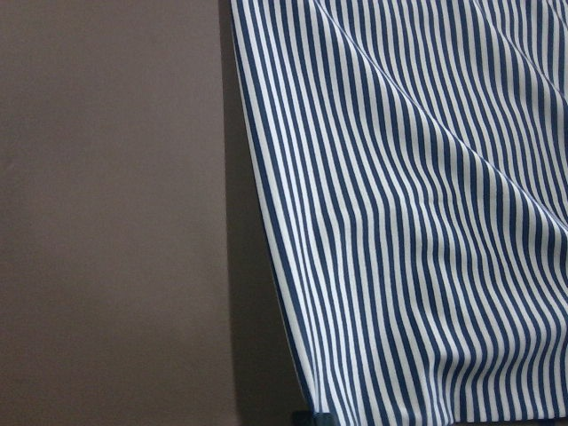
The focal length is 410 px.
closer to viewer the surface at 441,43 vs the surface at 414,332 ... The surface at 414,332.
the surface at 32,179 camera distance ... 0.188 metres.
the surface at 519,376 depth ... 0.218 metres.
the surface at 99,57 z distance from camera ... 0.207 metres.
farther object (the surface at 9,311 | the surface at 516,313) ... The surface at 516,313.
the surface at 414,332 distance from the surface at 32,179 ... 0.194 metres.
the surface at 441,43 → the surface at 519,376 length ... 0.193 metres.
